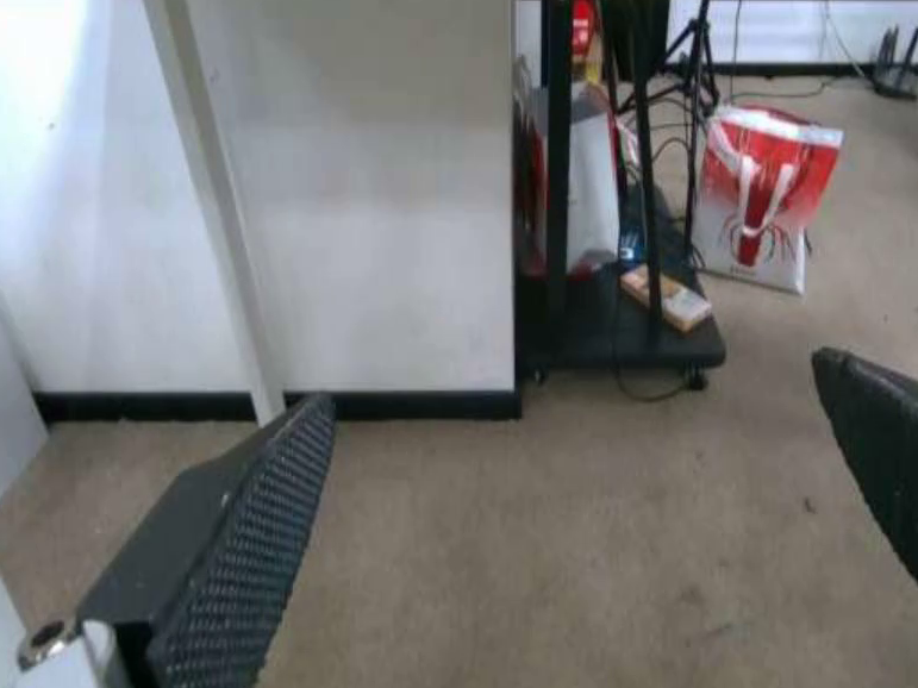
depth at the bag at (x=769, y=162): 1.3 metres.
